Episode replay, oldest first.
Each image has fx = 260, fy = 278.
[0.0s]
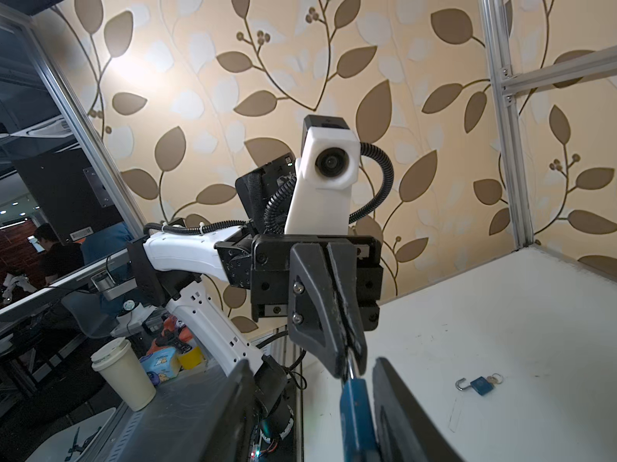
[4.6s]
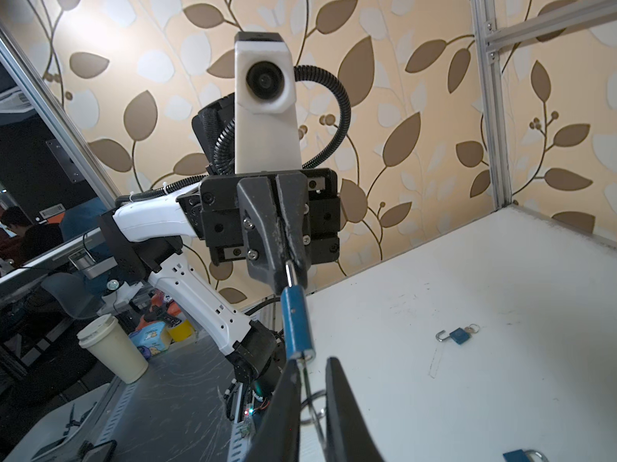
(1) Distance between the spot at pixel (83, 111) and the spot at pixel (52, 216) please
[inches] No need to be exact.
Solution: It's about 12 inches.
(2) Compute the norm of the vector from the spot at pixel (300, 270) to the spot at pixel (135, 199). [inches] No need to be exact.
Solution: About 16 inches, straight-line.
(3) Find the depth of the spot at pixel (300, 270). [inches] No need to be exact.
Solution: I'd estimate 5 inches.
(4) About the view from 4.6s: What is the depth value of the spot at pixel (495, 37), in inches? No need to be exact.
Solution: The camera is 24 inches from the spot at pixel (495, 37).
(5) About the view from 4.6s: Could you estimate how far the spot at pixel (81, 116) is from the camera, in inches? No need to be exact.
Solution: The spot at pixel (81, 116) sits about 25 inches away.
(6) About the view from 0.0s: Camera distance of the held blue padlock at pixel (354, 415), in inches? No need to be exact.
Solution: Looks like 4 inches.
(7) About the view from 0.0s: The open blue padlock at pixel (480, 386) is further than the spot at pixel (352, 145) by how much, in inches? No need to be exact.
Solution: My estimate is 12 inches.
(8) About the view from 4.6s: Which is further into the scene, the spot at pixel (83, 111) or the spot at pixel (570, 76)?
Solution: The spot at pixel (83, 111) sits farther back.
